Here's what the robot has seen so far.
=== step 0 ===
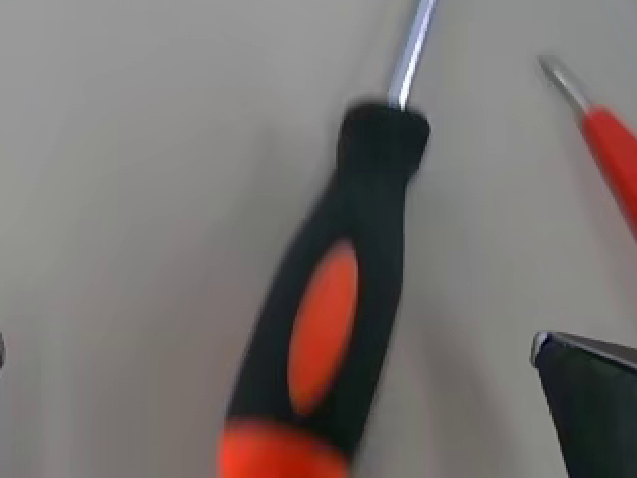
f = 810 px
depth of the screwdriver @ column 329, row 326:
14.0 centimetres
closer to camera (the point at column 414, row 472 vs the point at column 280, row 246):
The point at column 414, row 472
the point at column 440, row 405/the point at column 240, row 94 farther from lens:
The point at column 240, row 94
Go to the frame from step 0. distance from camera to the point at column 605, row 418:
9.0 centimetres
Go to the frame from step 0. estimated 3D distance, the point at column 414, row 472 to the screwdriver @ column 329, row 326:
3.1 centimetres
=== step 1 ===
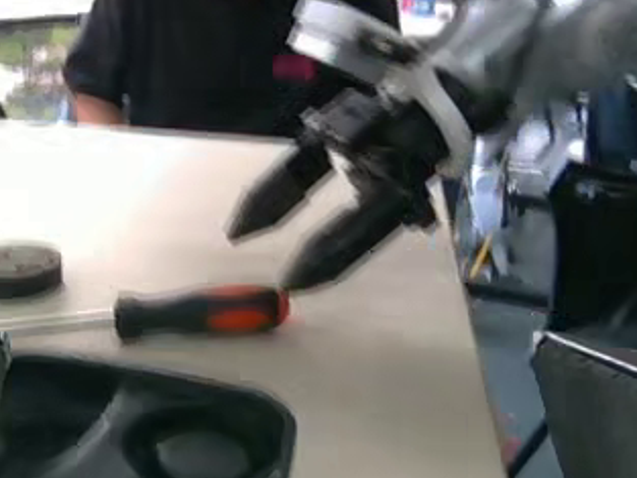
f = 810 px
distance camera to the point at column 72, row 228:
55.1 centimetres
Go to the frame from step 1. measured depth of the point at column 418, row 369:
39.4 centimetres
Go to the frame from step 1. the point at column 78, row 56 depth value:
107.6 centimetres
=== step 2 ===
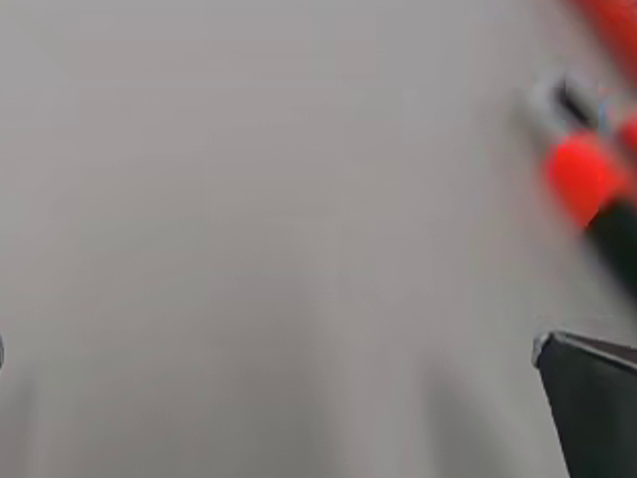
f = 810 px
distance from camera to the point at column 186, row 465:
12.7 centimetres
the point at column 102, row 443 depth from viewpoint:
12.6 centimetres
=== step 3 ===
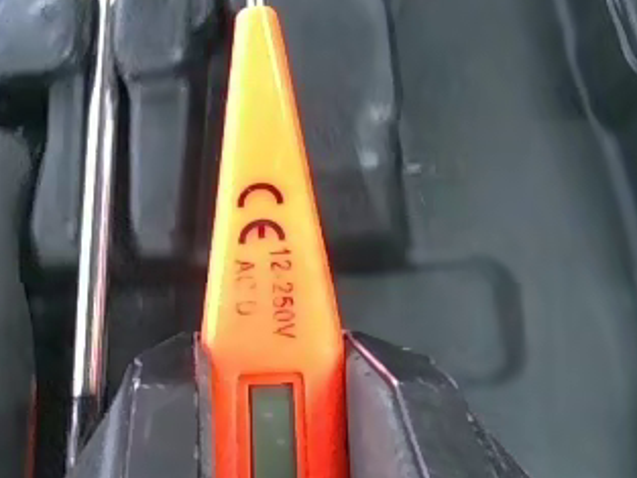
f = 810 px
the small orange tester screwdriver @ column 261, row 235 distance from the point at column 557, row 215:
5.6 centimetres
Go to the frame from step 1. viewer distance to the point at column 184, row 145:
83.6 centimetres
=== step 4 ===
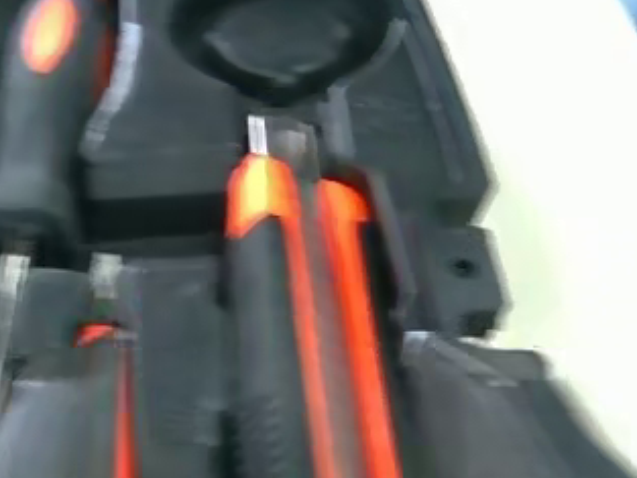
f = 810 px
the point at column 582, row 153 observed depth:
21.6 centimetres
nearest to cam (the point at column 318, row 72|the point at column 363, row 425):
The point at column 363, row 425
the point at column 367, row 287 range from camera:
15.6 centimetres
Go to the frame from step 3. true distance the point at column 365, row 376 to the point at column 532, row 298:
4.9 centimetres
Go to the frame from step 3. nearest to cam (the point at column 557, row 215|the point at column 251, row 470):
The point at column 251, row 470
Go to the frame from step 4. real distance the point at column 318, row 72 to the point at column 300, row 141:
3.2 centimetres
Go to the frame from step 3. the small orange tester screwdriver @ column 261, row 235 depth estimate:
9.4 centimetres
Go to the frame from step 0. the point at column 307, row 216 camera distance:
16.2 centimetres
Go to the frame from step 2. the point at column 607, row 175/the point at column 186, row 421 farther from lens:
The point at column 607, row 175
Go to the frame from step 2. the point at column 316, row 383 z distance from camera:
14.1 centimetres
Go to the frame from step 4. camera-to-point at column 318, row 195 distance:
16.8 centimetres
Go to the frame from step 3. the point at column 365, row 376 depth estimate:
8.5 centimetres
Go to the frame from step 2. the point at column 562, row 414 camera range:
10.2 centimetres
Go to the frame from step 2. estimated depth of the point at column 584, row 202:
17.2 centimetres
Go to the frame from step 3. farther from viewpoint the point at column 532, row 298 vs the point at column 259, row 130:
The point at column 532, row 298
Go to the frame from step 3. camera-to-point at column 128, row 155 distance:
12.6 centimetres
